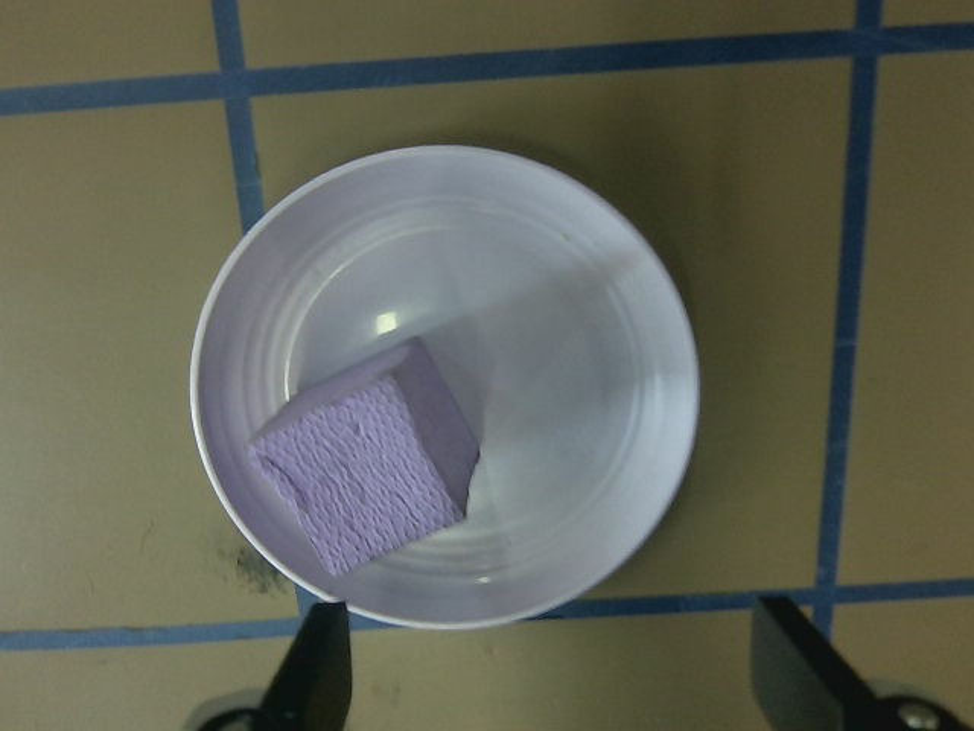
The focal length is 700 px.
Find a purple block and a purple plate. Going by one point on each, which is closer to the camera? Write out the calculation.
Purple block: at (366, 471), depth ≈ 22.5 cm
Purple plate: at (607, 305), depth ≈ 28.6 cm
Compare the depths: 22.5 < 28.6
Closer to the camera: purple block
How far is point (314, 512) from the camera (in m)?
0.229
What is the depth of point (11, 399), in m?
0.305
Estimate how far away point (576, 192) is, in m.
0.259
